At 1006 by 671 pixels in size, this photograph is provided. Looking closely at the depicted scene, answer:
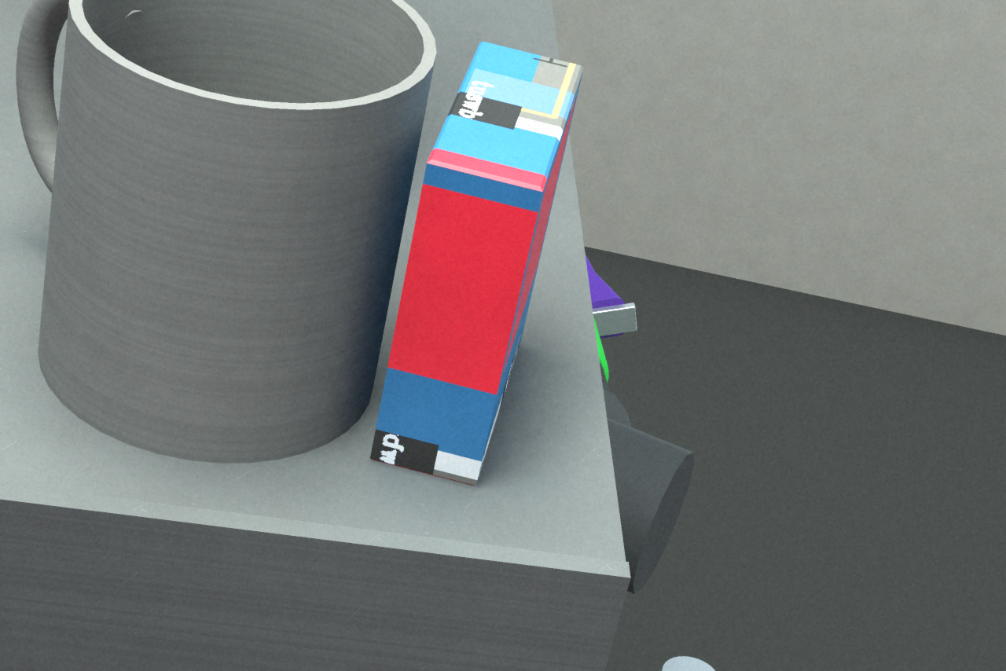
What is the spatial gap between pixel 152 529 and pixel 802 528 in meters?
2.89

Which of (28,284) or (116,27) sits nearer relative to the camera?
(116,27)

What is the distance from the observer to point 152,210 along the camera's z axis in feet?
1.65

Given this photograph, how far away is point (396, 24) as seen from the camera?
547 mm

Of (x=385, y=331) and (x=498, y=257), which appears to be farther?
(x=385, y=331)

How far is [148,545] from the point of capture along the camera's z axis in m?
0.52

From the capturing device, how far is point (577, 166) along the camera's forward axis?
3861 millimetres

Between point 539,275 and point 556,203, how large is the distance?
4.6cm

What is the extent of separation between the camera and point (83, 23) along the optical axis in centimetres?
50.4

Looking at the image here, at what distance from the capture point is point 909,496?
3.47 m

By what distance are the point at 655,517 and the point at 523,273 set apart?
2.675 ft

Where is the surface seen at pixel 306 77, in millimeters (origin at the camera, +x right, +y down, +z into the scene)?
(-51, -68, 572)

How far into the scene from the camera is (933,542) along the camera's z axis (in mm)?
3375

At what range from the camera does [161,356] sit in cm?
52.2

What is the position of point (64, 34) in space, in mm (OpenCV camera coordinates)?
(-144, -99, 716)

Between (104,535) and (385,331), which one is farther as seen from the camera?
(385,331)

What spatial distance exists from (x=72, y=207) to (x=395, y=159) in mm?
78
